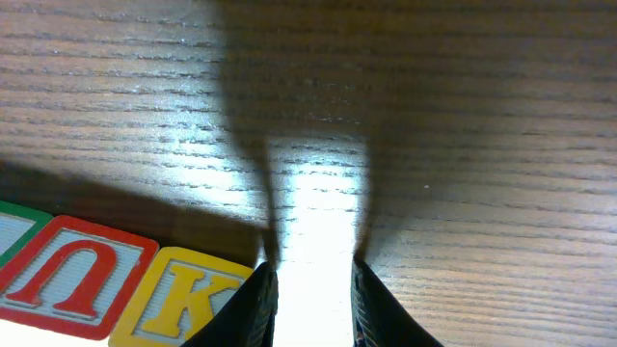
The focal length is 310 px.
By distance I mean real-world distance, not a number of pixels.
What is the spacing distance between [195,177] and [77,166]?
31 mm

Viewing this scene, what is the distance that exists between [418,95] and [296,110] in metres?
0.025

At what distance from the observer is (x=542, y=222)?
0.265 feet

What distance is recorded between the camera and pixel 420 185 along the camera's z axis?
0.076 m

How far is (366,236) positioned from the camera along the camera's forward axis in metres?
0.088

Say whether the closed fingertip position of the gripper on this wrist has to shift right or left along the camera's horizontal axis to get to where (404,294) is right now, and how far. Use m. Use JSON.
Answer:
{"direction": "right", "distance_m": 0.032}

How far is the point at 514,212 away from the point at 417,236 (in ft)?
0.081

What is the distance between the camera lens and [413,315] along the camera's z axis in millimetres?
108

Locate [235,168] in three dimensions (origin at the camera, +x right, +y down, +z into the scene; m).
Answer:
(-0.017, -0.001, 0.077)

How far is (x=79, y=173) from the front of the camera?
81 millimetres

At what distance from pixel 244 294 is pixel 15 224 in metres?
0.067

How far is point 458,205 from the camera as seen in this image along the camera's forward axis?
7.9 centimetres

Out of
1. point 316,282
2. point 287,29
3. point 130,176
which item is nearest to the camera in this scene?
point 287,29

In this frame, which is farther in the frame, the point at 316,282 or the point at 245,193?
the point at 316,282

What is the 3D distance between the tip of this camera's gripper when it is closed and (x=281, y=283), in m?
0.011

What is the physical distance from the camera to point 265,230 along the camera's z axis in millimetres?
89

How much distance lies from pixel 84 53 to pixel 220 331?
0.062 meters

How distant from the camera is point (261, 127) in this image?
0.070 metres

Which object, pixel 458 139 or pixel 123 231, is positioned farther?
pixel 123 231

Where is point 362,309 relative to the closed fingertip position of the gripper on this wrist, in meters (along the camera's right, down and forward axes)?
(0.014, -0.002, -0.020)

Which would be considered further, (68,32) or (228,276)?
(228,276)

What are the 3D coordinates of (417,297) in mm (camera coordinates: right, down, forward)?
(37, 41, 102)

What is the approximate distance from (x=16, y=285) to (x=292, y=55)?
0.084 meters

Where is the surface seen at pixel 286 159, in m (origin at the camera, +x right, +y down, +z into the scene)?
(-0.005, -0.003, 0.075)

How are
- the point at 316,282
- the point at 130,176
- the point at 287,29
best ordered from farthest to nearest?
1. the point at 316,282
2. the point at 130,176
3. the point at 287,29

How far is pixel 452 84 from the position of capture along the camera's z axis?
62 millimetres

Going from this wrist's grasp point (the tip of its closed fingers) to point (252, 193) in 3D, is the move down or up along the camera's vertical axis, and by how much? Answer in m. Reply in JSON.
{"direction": "up", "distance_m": 0.029}
